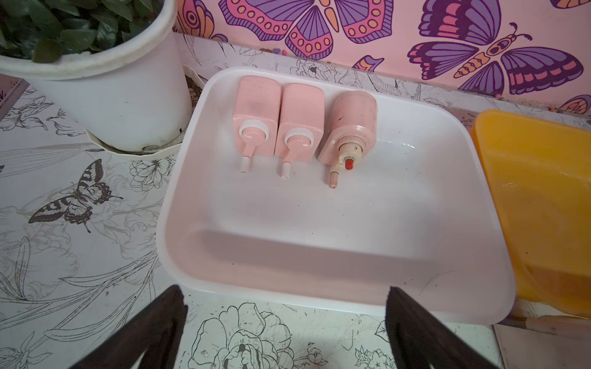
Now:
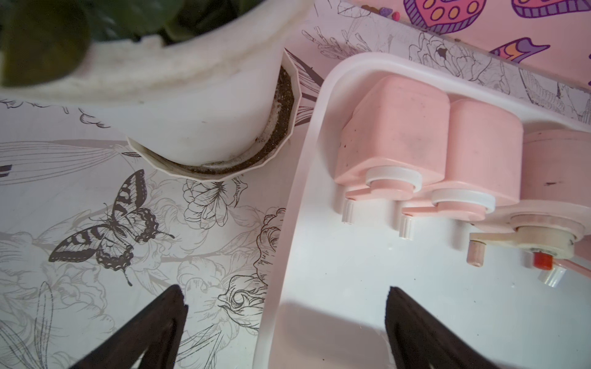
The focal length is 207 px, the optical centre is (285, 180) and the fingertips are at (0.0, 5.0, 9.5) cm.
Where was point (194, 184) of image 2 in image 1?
[138, 164]
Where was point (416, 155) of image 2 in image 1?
[256, 111]
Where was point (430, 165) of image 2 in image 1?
[265, 115]
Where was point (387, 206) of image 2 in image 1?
[276, 162]
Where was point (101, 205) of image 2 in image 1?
[69, 183]
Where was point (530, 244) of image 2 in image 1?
[342, 156]
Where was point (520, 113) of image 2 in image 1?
[331, 88]
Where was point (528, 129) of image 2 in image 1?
[336, 97]
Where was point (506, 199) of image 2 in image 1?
[315, 130]
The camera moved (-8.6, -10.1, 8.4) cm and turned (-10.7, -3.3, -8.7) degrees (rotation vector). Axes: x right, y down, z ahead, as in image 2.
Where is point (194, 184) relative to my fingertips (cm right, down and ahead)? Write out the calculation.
Same point in image 1: (138, 164)
Lens distortion: small
With the camera's turn undone = (138, 164) rotated by (10.7, 3.3, 8.7) degrees = (157, 104)
Disparity in y = 104 - 184 = -80 px
Pixels from centre = 104 - 180 = -76 px
Depth = (focal length * move down - pixels from centre * move ahead) / disparity = (207 * (-10.1) - (-76) * 8.4) / (-80) = (-2090.7 - (-638.4)) / (-80) = -1452.3 / (-80) = 18.2 cm
Right of the camera = (x - centre x) * depth / focal length = (194 - 285) * 18.2 / 207 = -8.0 cm
Down from the camera = (y - centre y) * depth / focal length = (184 - 180) * 18.2 / 207 = 0.4 cm
Offset = (right, down, depth) - fingertips = (-8.0, 0.4, 18.2) - (0.0, 5.0, 9.5) = (-8.0, -4.6, 8.7) cm
Between the fingers? no
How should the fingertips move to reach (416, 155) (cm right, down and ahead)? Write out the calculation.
Same point in image 1: (256, 111)
Lens distortion: small
With the camera's turn undone = (256, 111) rotated by (10.7, 3.3, 8.7) degrees = (281, 62)
Disparity in x = 281 - 416 = -135 px
Pixels from centre = 281 - 285 = -4 px
Depth = (focal length * move right - pixels from centre * move ahead) / disparity = (207 * (-8.6) - (-4) * 8.4) / (-135) = (-1780.2 - (-33.6)) / (-135) = -1746.6 / (-135) = 12.9 cm
Right of the camera = (x - centre x) * depth / focal length = (416 - 285) * 12.9 / 207 = 8.2 cm
Down from the camera = (y - centre y) * depth / focal length = (155 - 180) * 12.9 / 207 = -1.6 cm
Offset = (right, down, depth) - fingertips = (8.2, -1.6, 12.9) - (0.0, 5.0, 9.5) = (8.2, -6.6, 3.4) cm
Between the fingers? no
